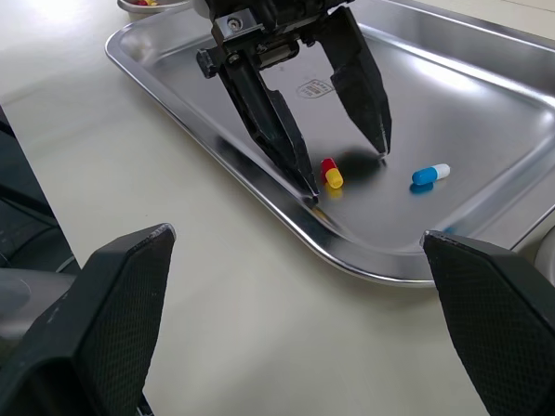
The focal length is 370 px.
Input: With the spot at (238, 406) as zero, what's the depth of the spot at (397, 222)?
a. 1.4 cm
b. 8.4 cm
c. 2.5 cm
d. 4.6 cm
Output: d
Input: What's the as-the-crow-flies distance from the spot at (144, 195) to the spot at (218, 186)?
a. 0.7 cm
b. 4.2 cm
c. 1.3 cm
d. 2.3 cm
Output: b
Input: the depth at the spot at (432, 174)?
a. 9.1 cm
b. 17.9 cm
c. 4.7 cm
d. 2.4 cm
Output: b
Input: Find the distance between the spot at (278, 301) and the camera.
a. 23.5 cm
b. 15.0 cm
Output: b
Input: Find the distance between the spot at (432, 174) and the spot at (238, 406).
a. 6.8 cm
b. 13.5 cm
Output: b
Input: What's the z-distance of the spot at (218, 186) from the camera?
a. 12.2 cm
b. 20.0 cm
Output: b
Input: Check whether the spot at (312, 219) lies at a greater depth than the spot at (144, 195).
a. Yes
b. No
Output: b
